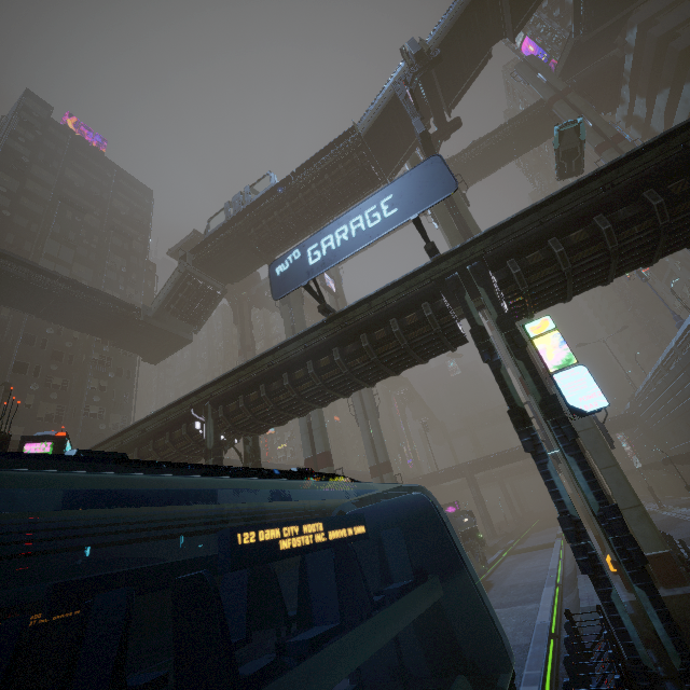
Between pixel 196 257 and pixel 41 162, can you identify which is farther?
pixel 41 162

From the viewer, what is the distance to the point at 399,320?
43.2 feet

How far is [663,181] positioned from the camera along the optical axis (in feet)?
33.3

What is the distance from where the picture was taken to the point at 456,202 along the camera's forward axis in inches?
1010

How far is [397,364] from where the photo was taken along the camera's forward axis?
47.0 feet

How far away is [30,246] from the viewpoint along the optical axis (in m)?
37.6

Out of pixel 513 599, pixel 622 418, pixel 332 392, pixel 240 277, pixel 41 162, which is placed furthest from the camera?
pixel 622 418

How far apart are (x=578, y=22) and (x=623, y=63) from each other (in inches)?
399

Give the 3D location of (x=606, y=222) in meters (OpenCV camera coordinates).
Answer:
(7.89, -3.69, 10.41)

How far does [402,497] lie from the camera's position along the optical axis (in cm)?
650

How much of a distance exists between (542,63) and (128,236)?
5569 centimetres

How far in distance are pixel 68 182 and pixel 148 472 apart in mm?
58859

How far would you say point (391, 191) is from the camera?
40.3 feet

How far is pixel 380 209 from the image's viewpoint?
12.3 m

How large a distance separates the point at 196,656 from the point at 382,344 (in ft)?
38.2

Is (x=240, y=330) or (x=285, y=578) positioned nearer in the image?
(x=285, y=578)

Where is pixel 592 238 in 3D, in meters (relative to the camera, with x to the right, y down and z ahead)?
(7.75, -3.33, 10.80)

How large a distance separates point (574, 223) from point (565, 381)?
506cm

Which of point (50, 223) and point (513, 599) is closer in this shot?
point (513, 599)

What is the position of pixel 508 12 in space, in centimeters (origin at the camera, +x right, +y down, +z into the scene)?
(1212, -2469, 2561)

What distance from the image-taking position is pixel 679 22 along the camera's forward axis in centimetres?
3161

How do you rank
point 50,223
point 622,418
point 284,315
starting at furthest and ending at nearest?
point 622,418
point 50,223
point 284,315

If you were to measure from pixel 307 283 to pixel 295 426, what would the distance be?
180 ft
